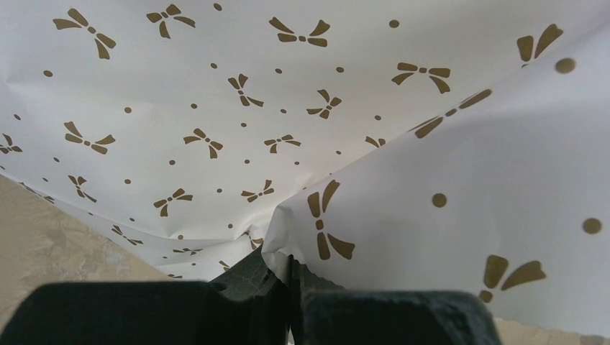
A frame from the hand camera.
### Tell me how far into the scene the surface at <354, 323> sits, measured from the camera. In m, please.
0.031 meters

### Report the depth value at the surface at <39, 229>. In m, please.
0.270 meters

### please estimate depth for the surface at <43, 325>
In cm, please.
3.0 centimeters

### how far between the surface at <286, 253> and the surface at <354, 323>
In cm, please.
7.2 centimeters

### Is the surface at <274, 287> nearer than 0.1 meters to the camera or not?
Yes

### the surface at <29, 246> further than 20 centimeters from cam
Yes

